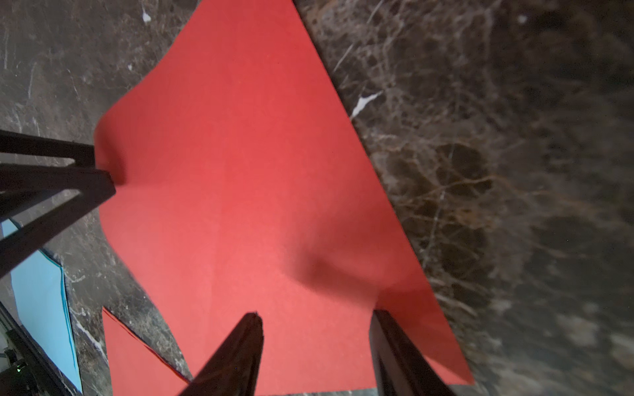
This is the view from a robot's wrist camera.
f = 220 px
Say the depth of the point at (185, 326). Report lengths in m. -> around 0.163 m
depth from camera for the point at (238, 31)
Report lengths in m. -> around 0.102 m
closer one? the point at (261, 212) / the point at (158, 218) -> the point at (261, 212)
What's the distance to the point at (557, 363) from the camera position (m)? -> around 0.074 m
